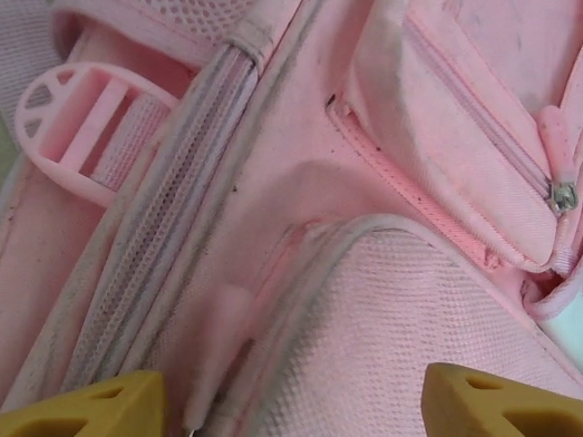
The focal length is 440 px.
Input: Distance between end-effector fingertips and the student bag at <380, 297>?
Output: 0.036 m.
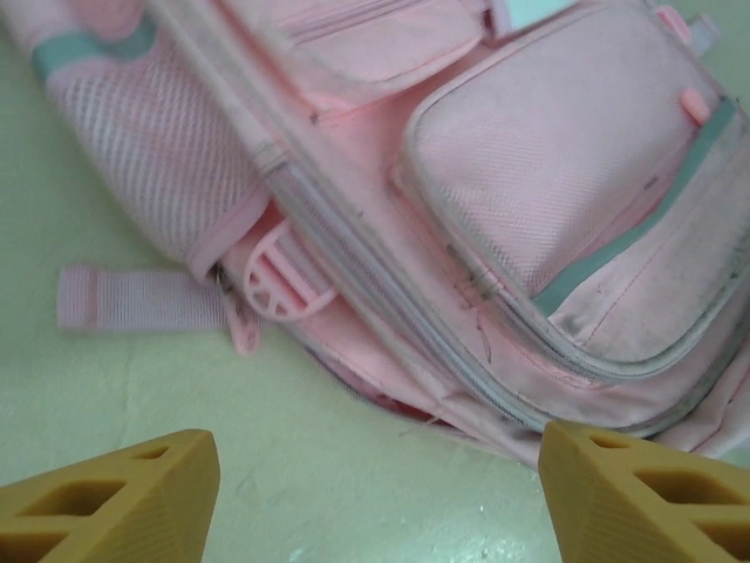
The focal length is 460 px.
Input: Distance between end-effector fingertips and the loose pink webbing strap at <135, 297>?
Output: 0.139 m.
